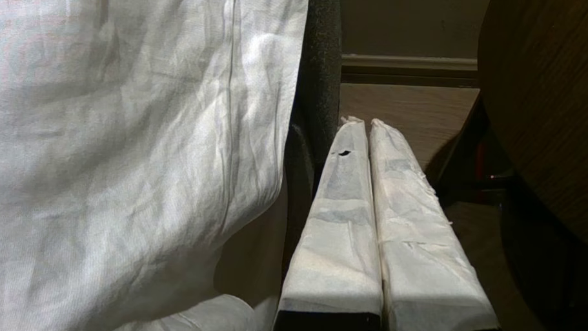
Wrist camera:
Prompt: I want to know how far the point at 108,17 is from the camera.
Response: In camera coordinates, the point at 108,17 has a depth of 16.4 cm.

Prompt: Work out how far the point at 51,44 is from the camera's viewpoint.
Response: The point at 51,44 is at a depth of 14.6 cm.

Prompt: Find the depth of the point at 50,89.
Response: The depth of the point at 50,89 is 14.5 cm.

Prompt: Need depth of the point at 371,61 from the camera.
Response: Measured from the camera, the point at 371,61 is 89.6 cm away.

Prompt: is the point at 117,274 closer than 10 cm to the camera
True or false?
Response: False

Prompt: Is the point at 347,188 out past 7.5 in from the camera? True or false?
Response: False

